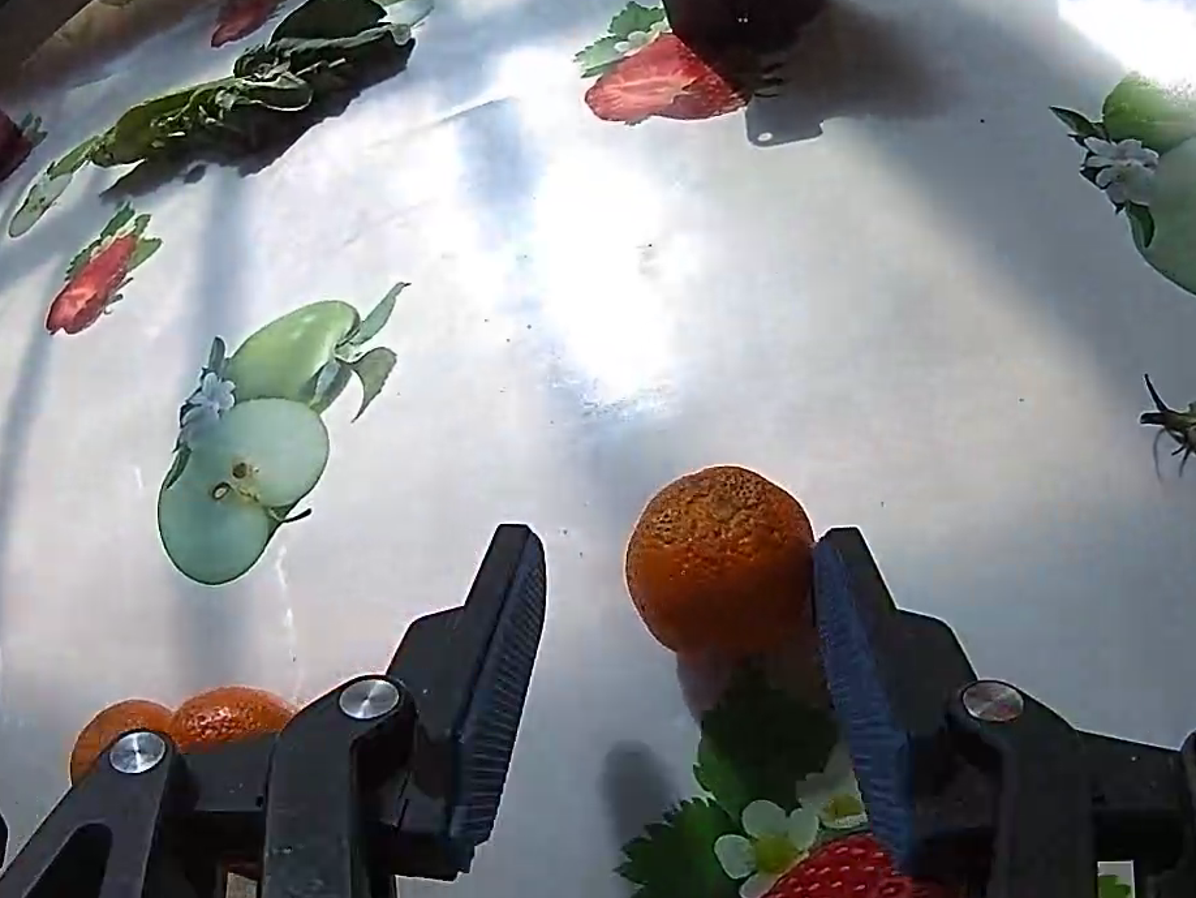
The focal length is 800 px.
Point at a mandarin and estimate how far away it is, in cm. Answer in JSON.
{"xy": [722, 546], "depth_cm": 12.0}
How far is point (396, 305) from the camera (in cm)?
21.7
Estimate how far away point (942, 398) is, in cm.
15.4
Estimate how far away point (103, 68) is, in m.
0.499
